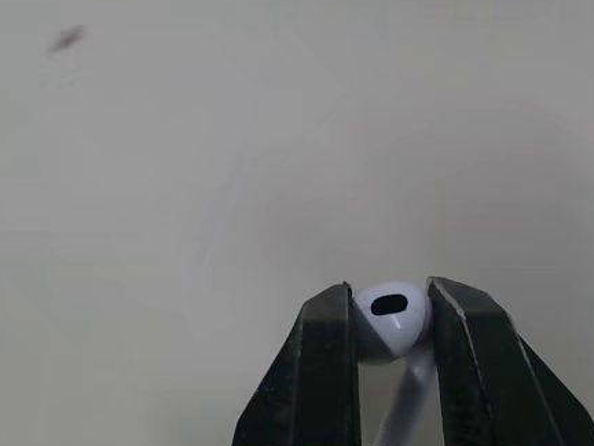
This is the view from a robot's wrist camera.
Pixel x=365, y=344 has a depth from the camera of 4 inches.
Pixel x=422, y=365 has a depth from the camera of 4 inches.
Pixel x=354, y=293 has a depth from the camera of 4 inches.
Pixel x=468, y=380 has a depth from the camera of 3 inches.
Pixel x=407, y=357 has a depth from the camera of 4 inches.
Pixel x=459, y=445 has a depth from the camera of 3 inches.
